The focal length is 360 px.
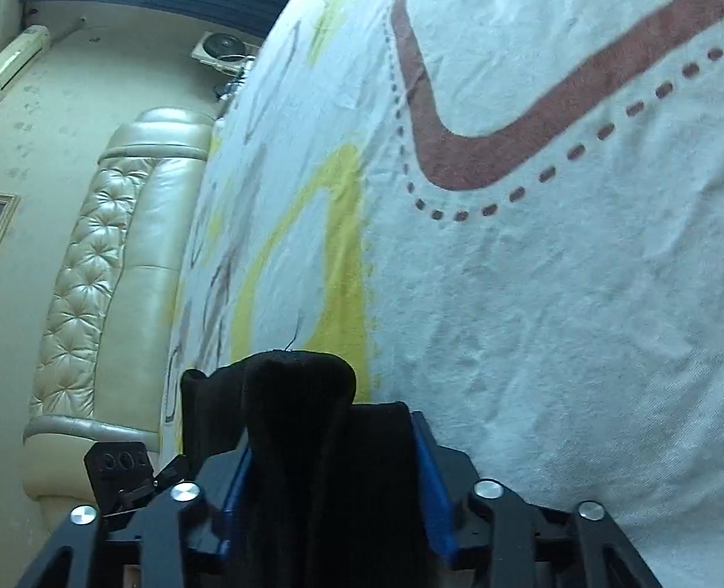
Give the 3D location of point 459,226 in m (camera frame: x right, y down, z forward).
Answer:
(0.034, -0.024, 0.119)

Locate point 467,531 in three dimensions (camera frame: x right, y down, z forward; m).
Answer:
(0.023, 0.049, 0.061)

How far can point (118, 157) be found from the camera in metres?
1.32

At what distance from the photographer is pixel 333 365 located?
9.6 centimetres

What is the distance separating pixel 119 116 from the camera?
1.61 m

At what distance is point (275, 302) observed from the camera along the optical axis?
264 mm

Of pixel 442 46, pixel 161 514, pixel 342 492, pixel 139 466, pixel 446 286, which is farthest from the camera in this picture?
pixel 139 466

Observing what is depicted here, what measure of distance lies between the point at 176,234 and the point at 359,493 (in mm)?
1417

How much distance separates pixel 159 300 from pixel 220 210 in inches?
24.79

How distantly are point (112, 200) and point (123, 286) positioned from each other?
453 mm

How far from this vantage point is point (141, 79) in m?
1.76

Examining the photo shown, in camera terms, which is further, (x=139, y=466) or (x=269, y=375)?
(x=139, y=466)

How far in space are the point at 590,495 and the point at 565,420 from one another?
2.0 centimetres

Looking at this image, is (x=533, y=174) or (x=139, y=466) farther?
(x=139, y=466)

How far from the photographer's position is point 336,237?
20.0cm

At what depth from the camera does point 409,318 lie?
0.13 metres

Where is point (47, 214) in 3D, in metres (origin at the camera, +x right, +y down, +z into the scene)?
(-1.537, -0.458, 1.247)

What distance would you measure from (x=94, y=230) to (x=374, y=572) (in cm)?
159.5

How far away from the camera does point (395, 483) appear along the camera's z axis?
0.09 metres

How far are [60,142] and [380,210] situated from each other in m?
2.27

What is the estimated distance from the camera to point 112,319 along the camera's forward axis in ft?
3.46

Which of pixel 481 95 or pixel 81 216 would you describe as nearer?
pixel 481 95

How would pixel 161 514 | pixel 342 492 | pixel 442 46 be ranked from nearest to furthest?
1. pixel 161 514
2. pixel 342 492
3. pixel 442 46
